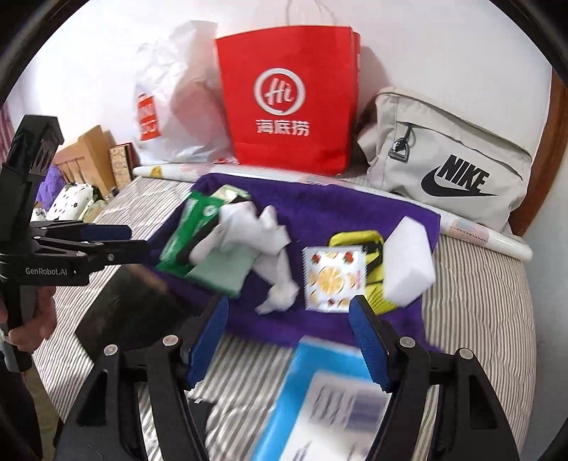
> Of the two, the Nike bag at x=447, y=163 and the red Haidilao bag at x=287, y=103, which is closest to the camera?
Nike bag
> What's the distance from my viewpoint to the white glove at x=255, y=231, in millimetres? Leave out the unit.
245
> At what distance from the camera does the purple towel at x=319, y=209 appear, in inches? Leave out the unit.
12.0
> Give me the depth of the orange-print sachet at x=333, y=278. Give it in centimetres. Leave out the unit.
21.0
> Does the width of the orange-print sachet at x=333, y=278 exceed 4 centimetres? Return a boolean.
True
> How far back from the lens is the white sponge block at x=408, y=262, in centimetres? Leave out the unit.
17.1
